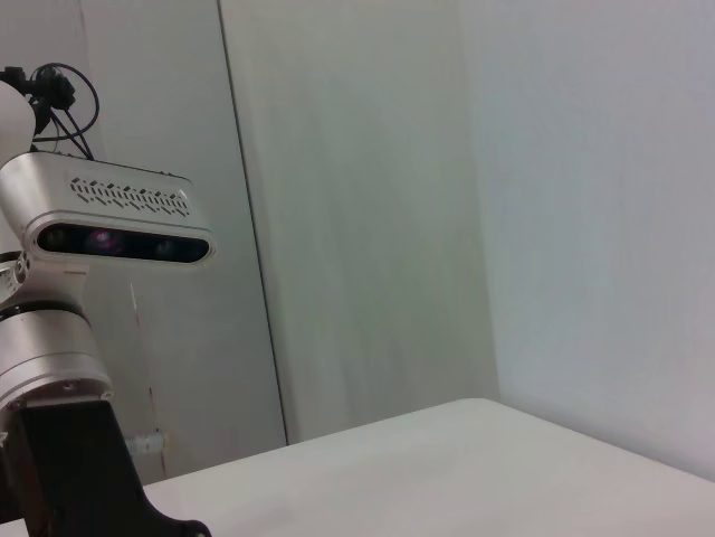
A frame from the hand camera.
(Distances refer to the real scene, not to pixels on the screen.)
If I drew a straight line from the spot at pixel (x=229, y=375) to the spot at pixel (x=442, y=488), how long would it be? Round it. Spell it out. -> one hundred twenty-four centimetres
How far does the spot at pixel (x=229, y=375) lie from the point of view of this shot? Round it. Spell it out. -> one hundred seventy-four centimetres
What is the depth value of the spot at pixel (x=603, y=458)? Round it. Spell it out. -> fifty-nine centimetres
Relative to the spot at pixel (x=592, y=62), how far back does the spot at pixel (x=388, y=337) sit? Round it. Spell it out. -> sixty-five centimetres
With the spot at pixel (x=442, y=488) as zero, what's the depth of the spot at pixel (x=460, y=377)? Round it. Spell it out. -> forty-six centimetres
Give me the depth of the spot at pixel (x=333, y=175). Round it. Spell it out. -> one hundred thirty-one centimetres
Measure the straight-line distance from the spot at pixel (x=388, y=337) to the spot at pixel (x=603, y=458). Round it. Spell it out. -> sixty-five centimetres
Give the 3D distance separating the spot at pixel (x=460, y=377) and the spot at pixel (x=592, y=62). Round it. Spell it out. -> fifty-seven centimetres
